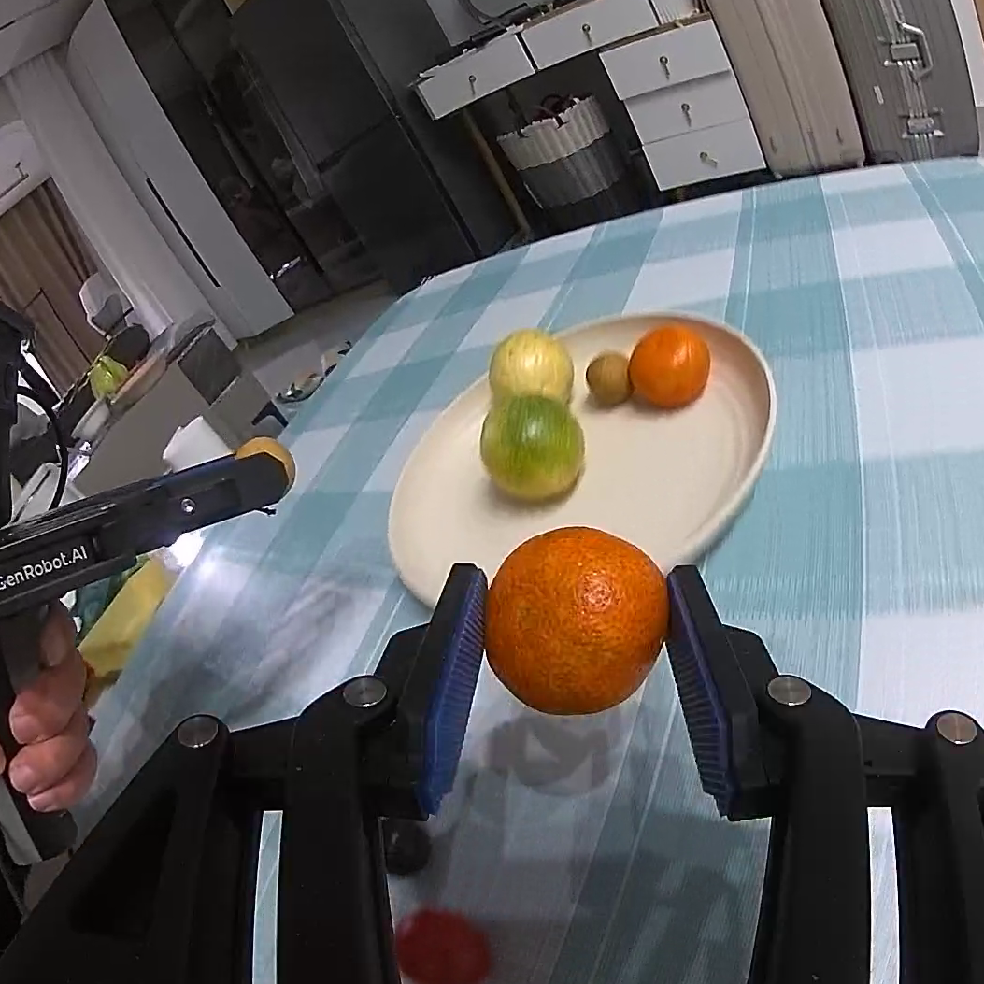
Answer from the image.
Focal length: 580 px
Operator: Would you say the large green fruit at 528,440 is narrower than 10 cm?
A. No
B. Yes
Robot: B
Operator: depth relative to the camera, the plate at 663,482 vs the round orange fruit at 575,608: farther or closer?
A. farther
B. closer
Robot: A
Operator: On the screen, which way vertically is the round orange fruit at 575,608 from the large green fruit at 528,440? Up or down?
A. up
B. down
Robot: B
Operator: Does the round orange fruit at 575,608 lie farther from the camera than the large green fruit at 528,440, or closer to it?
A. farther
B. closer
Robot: B
